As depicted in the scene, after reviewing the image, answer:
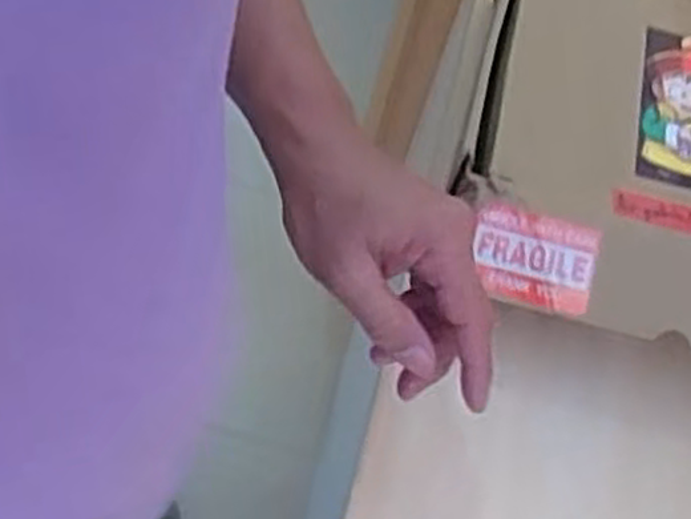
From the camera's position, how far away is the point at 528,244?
58.8cm

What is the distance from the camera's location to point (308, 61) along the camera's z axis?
521 millimetres

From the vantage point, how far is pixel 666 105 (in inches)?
25.31

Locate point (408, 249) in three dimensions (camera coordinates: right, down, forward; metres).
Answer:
(0.030, -0.004, 0.486)

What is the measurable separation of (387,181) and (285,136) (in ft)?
0.195

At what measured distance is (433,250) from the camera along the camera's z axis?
488 mm

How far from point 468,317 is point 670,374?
19.9cm

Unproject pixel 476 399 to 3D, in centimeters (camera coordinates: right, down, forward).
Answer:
(6.5, 7.0, 49.8)

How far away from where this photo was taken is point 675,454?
60.9 centimetres

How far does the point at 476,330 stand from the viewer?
0.493 metres

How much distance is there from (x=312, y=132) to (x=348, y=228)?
0.054 m

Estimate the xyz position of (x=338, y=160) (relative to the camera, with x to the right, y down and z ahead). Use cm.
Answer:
(-0.4, -4.8, 49.8)

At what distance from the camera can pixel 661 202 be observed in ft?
1.977

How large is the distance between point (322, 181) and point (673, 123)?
262 mm

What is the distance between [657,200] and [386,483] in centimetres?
23.2

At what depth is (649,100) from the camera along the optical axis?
63.9 centimetres

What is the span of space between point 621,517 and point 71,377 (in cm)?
38.4

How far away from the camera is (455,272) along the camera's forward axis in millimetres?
490
